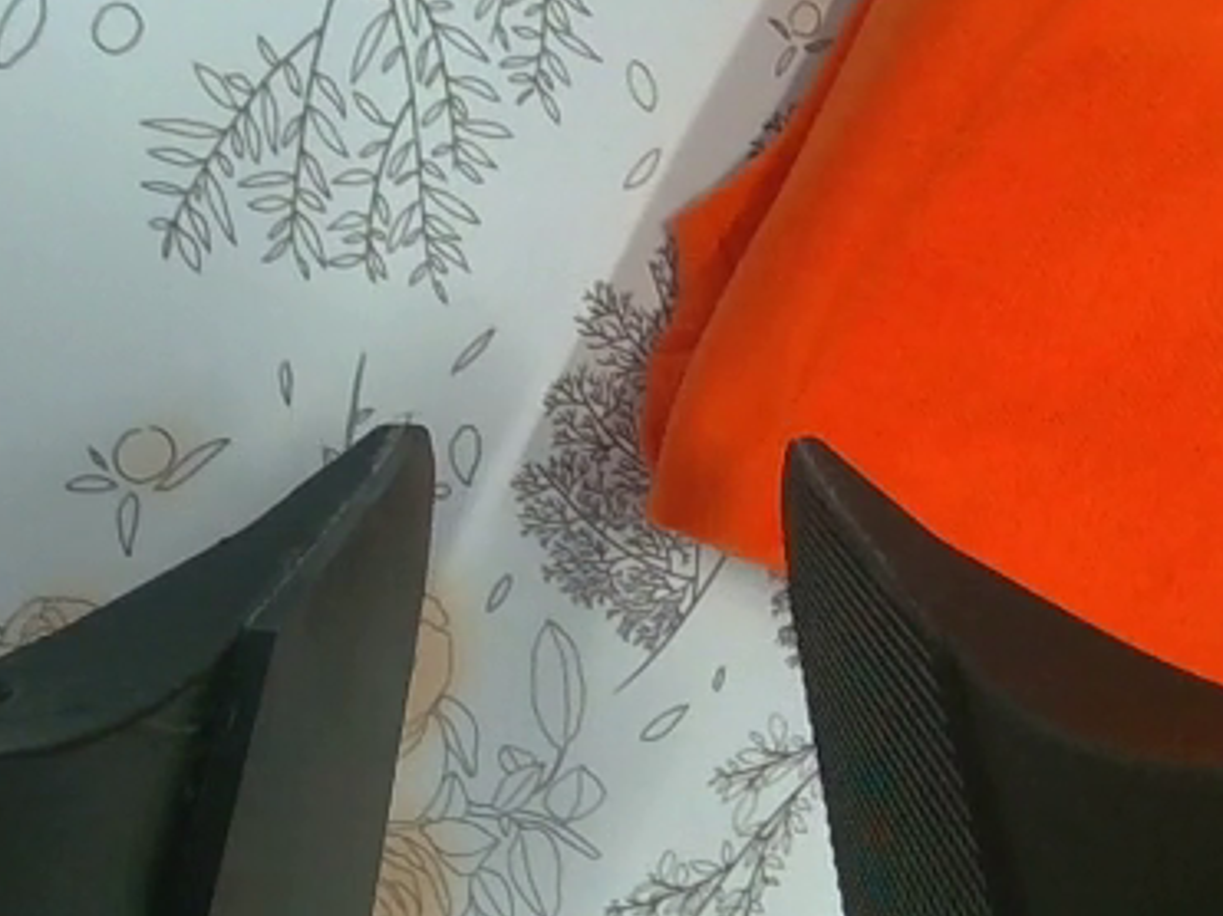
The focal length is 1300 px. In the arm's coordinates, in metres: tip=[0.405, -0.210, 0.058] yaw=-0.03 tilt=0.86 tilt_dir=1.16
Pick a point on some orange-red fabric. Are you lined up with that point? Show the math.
Orange-red fabric: pixel (1214, 225)
Where the gripper would land if lowered vertically: (484, 402)
Error right in the image ≈ 0.121 m
Error up in the image ≈ 0.026 m
Image right, in the arm's axes = (cos(yaw), sin(yaw)) = (cos(-0.03), sin(-0.03)) = (1.000, -0.030)
Image up, in the arm's axes = (-sin(yaw), cos(yaw)) = (0.030, 1.000)
Move = error right · image right + error up · image up = 0.121 · (1.000, -0.030) + 0.026 · (0.030, 1.000) = (0.122, 0.022) m
New position = tip + move = (0.405, -0.210) + (0.122, 0.022) = (0.527, -0.188) m
Length of the move = √(0.122² + 0.022²) = 0.124 m
Lined up (within 0.02 m)? 0.124 ≥ 0.02, so no
